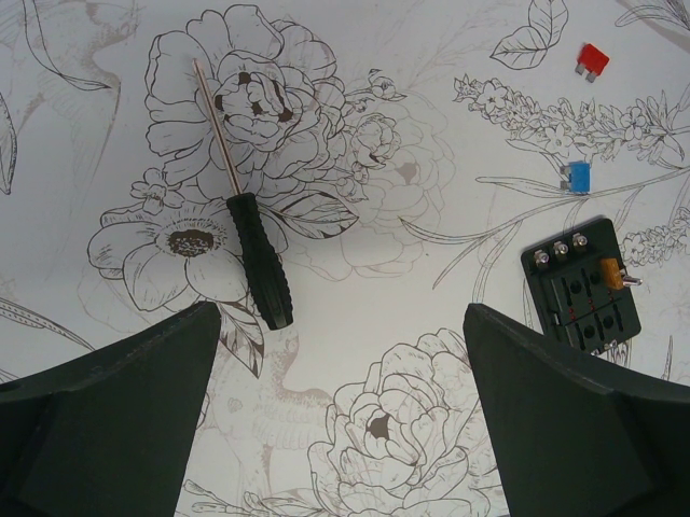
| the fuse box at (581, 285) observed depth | 25.7 cm. |
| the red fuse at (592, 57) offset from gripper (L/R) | Right by 16.7 cm. |
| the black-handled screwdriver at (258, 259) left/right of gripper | Left. |
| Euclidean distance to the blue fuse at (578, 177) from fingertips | 21.4 cm. |
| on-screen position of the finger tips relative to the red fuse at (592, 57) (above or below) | Below. |
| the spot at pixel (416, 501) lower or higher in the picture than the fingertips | Lower. |
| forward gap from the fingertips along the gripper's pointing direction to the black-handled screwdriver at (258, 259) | 5.9 cm. |
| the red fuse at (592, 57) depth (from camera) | 27.1 cm. |
